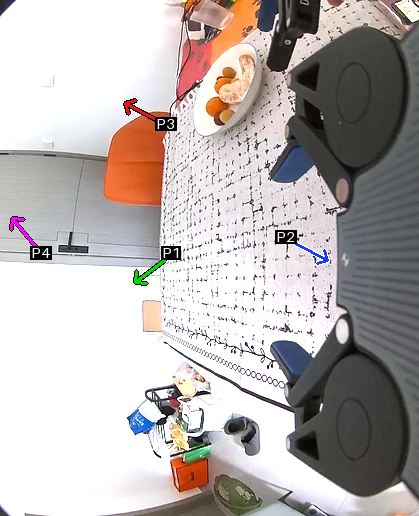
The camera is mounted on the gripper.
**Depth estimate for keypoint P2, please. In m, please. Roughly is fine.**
0.2 m

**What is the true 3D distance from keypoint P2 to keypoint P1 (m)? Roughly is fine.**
1.7 m

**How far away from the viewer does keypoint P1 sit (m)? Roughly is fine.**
1.7 m

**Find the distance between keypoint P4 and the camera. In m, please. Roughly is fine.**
1.3 m

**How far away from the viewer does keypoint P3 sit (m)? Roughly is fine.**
1.1 m

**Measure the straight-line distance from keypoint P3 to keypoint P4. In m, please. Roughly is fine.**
1.2 m

